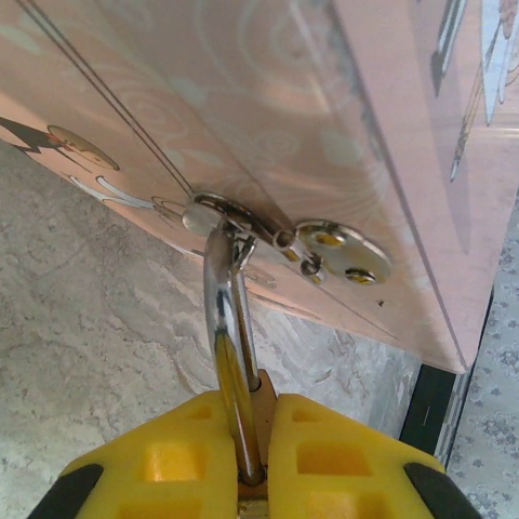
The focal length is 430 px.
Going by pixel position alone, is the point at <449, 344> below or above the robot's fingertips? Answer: above
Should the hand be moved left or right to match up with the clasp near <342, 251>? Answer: right
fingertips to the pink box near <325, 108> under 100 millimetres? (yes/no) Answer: yes
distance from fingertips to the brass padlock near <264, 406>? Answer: 13 millimetres
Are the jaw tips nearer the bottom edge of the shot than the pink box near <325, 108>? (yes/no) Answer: yes
